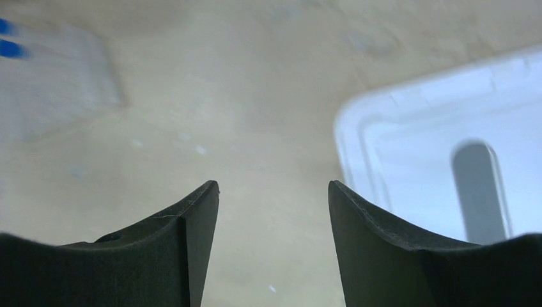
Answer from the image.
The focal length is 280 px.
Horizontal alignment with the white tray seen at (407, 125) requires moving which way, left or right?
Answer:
right
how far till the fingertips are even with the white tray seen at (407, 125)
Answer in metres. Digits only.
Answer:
0.10
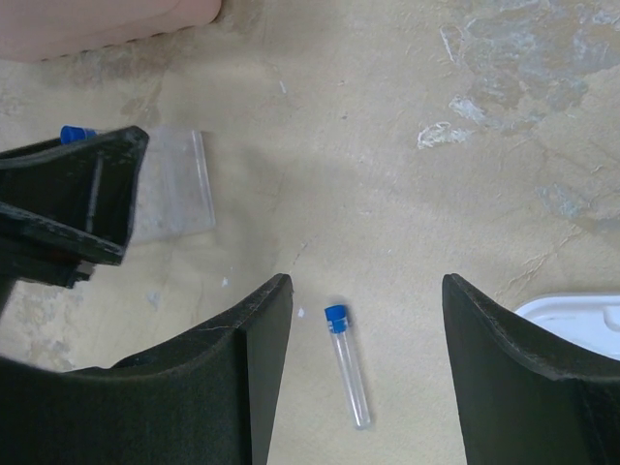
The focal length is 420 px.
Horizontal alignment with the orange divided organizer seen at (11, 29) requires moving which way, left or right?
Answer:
left
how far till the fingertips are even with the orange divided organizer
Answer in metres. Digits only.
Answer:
0.22
